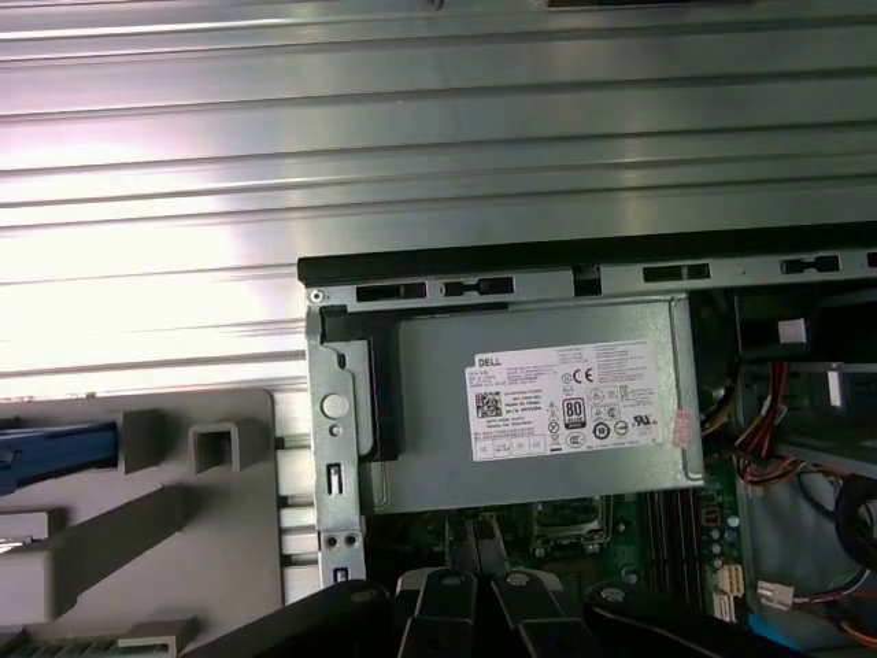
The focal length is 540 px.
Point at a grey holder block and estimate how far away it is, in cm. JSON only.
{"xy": [239, 444], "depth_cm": 32.5}
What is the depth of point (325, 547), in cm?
19.7
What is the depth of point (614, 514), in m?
0.35
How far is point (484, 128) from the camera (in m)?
0.39
